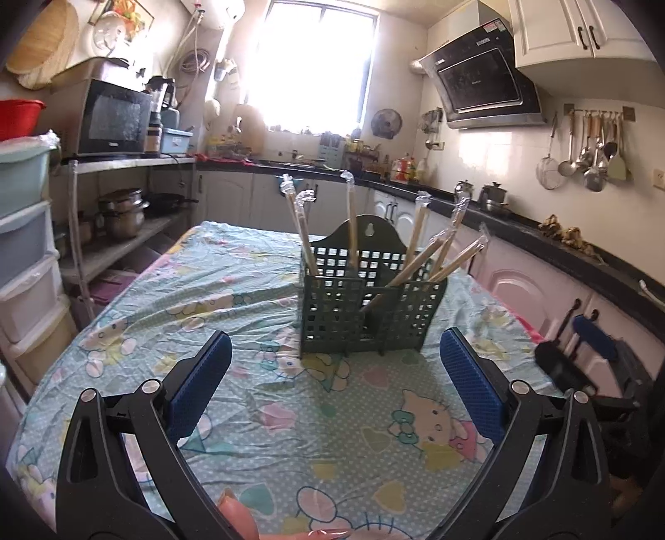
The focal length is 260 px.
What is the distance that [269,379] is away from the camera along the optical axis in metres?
0.245

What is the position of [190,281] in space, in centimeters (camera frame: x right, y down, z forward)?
(-24.8, 2.8, 40.0)

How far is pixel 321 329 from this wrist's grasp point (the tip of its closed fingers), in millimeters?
162

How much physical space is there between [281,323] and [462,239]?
726mm

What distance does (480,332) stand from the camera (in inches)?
15.04

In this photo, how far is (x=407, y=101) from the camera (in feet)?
6.647

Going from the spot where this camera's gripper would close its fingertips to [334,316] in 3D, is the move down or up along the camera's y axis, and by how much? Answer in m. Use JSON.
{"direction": "down", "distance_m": 0.022}

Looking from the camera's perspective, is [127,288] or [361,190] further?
[361,190]

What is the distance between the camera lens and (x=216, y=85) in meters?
1.610

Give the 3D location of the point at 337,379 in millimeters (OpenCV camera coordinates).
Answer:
(6, 126, 263)

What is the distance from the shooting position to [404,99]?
2019 mm

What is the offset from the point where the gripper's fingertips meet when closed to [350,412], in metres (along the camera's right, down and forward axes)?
(0.019, 0.109, 0.091)

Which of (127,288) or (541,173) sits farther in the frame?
(541,173)

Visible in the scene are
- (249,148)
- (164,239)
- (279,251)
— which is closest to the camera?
(279,251)

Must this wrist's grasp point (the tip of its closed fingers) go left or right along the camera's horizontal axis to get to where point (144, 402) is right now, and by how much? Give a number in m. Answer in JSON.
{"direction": "left", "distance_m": 0.054}

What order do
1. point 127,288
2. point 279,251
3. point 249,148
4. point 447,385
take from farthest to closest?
1. point 249,148
2. point 279,251
3. point 127,288
4. point 447,385

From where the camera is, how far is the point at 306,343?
29.1cm

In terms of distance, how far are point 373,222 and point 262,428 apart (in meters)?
0.268

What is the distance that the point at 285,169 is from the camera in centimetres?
160.6

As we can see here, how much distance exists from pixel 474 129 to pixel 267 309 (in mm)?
1773

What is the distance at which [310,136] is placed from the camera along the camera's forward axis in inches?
81.46

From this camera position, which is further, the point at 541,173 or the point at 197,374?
the point at 541,173

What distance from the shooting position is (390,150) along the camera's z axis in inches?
85.25

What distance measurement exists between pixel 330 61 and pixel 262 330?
2551 millimetres

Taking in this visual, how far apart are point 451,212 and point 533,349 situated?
630 millimetres

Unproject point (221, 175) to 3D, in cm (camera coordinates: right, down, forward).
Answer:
(-74.6, -60.7, 154.5)

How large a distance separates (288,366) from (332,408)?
72mm
